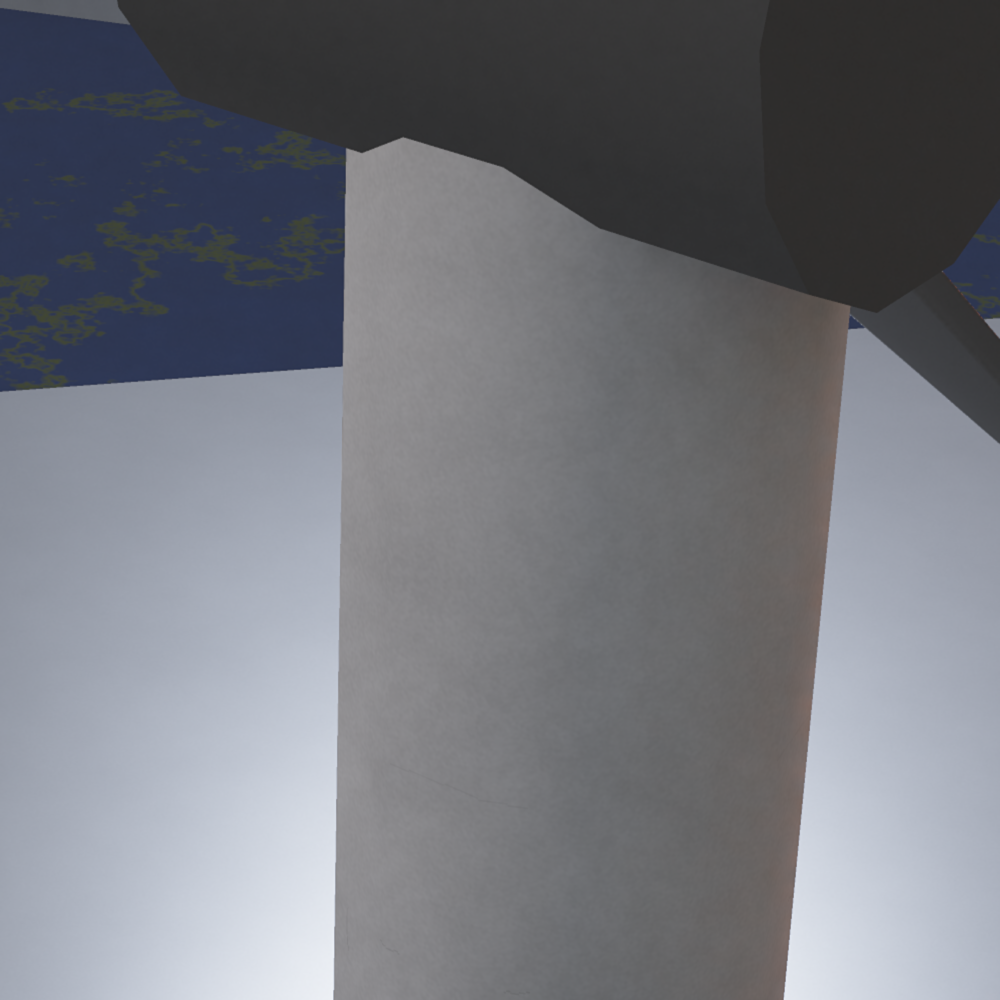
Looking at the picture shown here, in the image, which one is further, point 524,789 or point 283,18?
point 524,789

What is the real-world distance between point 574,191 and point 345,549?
7.4 cm

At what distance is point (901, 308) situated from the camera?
0.764 m

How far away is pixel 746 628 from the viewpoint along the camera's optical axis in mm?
434

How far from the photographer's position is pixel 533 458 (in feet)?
1.359

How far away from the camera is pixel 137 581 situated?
45.90 inches

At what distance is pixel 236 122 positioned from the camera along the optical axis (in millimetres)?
3553

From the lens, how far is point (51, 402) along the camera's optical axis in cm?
128.7

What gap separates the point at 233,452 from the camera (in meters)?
1.258

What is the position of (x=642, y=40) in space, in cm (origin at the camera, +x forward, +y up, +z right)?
(36.5, 5.0, 1.5)

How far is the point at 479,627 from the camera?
1.403 ft

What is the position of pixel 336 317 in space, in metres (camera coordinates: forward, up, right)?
(3.124, 0.170, -0.152)

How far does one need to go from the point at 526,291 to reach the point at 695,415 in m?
0.027

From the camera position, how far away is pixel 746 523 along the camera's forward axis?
0.425m

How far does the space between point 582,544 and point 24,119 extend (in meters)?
3.178

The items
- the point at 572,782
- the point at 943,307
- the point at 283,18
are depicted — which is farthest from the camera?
the point at 943,307

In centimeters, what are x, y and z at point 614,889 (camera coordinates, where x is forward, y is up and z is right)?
(44.5, -5.2, 1.5)

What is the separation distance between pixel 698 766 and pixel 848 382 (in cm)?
91.3

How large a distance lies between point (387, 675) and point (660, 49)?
0.110 meters

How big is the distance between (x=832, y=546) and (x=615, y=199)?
0.836 m

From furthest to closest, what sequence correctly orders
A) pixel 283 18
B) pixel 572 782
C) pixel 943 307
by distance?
pixel 943 307 → pixel 572 782 → pixel 283 18

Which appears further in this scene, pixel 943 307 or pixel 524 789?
pixel 943 307

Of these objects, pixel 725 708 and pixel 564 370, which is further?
pixel 725 708
